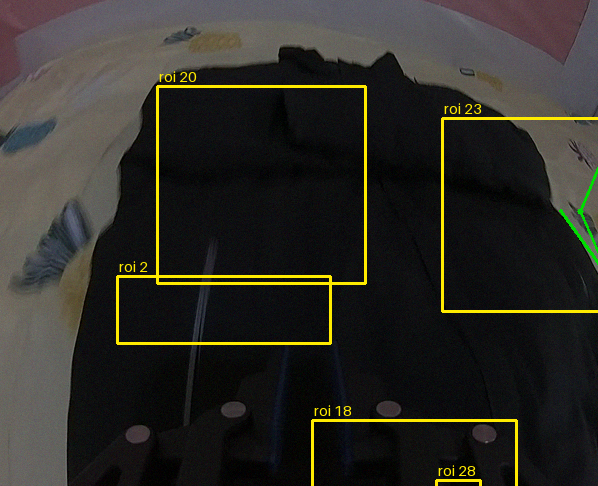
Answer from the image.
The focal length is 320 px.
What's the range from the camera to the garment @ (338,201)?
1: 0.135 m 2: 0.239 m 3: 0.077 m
2
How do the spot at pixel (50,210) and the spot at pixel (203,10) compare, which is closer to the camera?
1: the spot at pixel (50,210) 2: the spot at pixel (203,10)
1
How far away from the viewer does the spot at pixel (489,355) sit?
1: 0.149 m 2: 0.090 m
1
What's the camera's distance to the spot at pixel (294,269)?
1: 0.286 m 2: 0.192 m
2
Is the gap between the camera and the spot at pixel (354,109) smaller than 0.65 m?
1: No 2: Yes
2
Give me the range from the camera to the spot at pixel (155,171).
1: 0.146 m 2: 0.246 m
2
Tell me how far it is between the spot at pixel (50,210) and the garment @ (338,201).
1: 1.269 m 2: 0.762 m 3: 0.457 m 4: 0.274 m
4
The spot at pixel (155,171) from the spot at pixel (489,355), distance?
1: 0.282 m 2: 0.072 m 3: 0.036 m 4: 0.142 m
1
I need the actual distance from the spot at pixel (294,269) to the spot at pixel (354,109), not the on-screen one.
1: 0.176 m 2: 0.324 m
1
